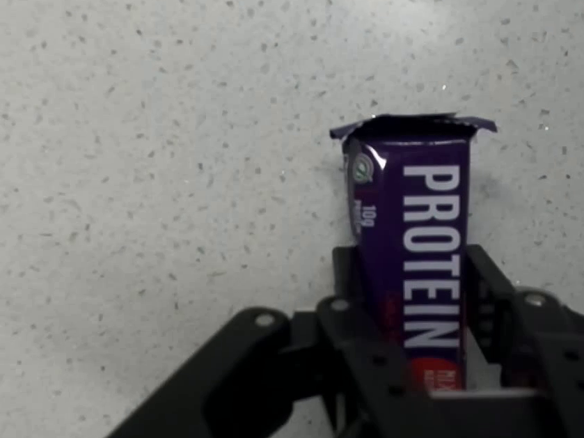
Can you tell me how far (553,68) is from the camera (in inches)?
7.04

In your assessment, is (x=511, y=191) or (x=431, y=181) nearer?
(x=431, y=181)

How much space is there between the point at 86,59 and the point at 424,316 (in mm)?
154

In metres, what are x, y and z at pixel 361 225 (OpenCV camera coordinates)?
(0.021, 0.002, 0.149)

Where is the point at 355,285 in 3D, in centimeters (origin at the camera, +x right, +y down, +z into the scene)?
(1.9, 2.0, 15.0)

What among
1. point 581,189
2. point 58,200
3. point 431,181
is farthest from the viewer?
point 58,200

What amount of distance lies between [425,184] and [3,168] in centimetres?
16.2

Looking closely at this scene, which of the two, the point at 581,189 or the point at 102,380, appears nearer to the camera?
the point at 581,189

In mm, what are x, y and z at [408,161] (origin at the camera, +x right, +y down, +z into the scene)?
(33, -16, 141)

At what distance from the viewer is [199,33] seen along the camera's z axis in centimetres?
19.0

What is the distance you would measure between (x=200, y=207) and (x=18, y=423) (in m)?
0.12

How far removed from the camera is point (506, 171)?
184 millimetres

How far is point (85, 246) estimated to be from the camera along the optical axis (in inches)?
7.98

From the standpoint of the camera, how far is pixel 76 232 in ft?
0.67

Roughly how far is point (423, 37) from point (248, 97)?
0.07 metres

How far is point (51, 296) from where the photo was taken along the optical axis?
0.676 ft

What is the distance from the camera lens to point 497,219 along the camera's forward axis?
18.6 cm

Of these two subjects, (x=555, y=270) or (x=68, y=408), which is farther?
(x=68, y=408)

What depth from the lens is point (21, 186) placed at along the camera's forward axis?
20.3cm

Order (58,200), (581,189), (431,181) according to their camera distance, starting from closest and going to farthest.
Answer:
1. (431,181)
2. (581,189)
3. (58,200)

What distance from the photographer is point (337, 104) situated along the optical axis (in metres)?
0.19

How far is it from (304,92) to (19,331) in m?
0.15

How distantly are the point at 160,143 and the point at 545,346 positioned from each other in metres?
0.15
